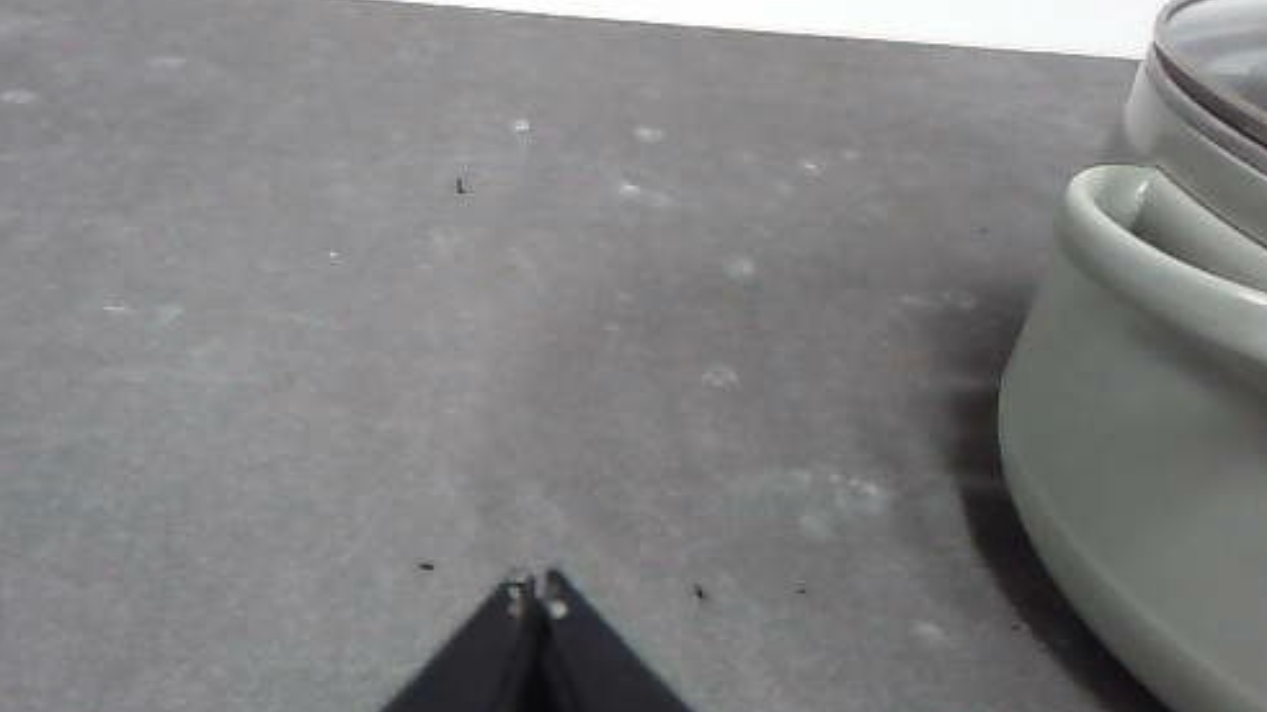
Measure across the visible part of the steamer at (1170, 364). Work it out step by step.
Actual size ≈ 18.0 cm
Opposite edges: (1170, 3), (1170, 708)
Size in the image = 708 - 3 = 705 px
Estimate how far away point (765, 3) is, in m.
0.758
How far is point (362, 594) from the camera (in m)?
0.298
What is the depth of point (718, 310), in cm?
43.9
